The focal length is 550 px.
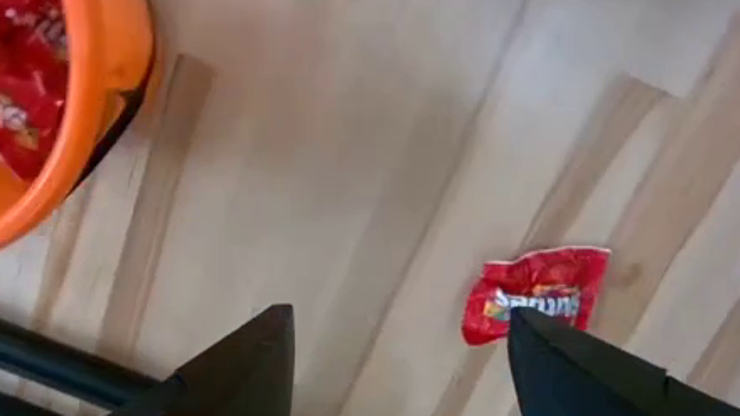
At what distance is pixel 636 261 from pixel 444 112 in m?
0.14

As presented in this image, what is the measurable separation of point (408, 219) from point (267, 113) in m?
0.10

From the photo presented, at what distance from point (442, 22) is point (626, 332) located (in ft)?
0.69

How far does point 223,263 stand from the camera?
0.33 meters

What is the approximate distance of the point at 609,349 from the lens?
85 mm

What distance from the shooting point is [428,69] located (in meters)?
0.30

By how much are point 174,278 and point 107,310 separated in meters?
0.05

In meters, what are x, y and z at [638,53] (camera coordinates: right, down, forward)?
(0.140, -0.081, 0.292)

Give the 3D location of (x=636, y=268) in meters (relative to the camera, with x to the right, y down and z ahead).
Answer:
(0.154, 0.036, 0.319)

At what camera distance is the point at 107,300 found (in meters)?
0.34

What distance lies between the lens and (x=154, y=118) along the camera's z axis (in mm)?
309

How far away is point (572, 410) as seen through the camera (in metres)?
0.08

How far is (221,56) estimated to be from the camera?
0.30 meters

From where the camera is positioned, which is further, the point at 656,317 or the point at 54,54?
the point at 656,317

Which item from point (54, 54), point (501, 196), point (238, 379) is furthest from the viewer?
point (501, 196)

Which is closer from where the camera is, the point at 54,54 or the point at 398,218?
the point at 54,54

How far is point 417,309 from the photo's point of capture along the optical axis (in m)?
0.33

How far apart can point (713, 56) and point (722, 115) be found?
0.103 feet

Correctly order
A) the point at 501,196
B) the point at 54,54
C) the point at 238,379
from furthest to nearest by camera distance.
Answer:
the point at 501,196, the point at 54,54, the point at 238,379

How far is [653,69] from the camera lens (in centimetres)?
29.3

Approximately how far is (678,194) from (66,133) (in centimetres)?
30.2

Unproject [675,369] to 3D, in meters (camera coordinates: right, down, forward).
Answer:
(0.186, 0.099, 0.332)

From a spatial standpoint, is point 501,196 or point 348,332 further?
point 348,332
